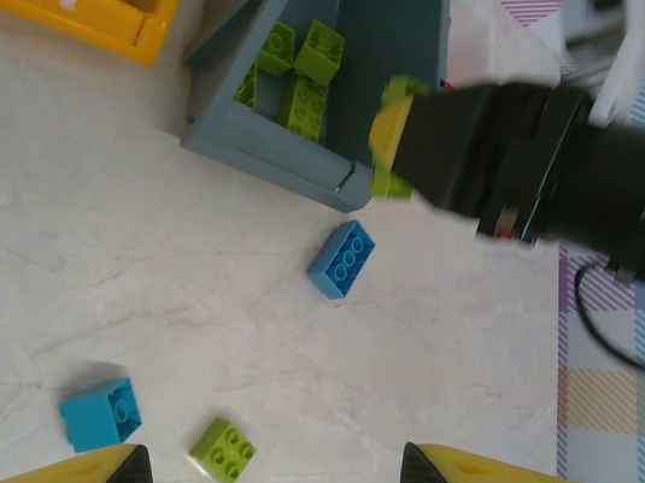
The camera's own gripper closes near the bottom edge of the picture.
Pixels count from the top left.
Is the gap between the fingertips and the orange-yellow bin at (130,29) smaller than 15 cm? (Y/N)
N

